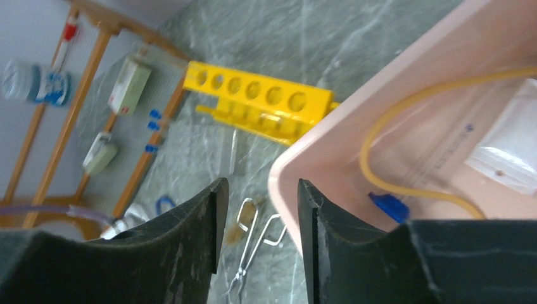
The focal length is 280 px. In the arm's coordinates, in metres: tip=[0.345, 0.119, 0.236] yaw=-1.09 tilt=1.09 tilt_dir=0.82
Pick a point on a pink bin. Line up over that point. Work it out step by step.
Pink bin: pixel (329, 158)
Spot straight below the gripper: (365, 184)
Offset right in the image ≈ -0.018 m
Offset up in the image ≈ 0.026 m
Image right, in the arm's axes = (cos(yaw), sin(yaw)) = (cos(-1.09), sin(-1.09)) = (0.462, -0.887)
Image up, in the arm's axes = (-sin(yaw), cos(yaw)) = (0.887, 0.462)
Move = offset right × image right + offset up × image up = -0.018 × (0.462, -0.887) + 0.026 × (0.887, 0.462) = (0.015, 0.028) m
New position = tip + move = (0.345, 0.119) + (0.015, 0.028) = (0.360, 0.147) m
Distance to move = √(0.015² + 0.028²) = 0.032 m
Lined up before the move (within 0.02 m)? 0.032 ≥ 0.02, so no
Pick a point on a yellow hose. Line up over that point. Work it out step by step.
Yellow hose: pixel (387, 116)
Spot straight below the gripper: (365, 184)
Offset right in the image ≈ 0.041 m
Offset up in the image ≈ 0.060 m
Image right, in the arm's axes = (cos(yaw), sin(yaw)) = (cos(-1.09), sin(-1.09)) = (0.462, -0.887)
Image up, in the arm's axes = (-sin(yaw), cos(yaw)) = (0.887, 0.462)
Move = offset right × image right + offset up × image up = 0.041 × (0.462, -0.887) + 0.060 × (0.887, 0.462) = (0.072, -0.009) m
New position = tip + move = (0.345, 0.119) + (0.072, -0.009) = (0.417, 0.110) m
Distance to move = √(0.072² + (-0.009)²) = 0.073 m
Lined up before the move (within 0.02 m)? 0.073 ≥ 0.02, so no
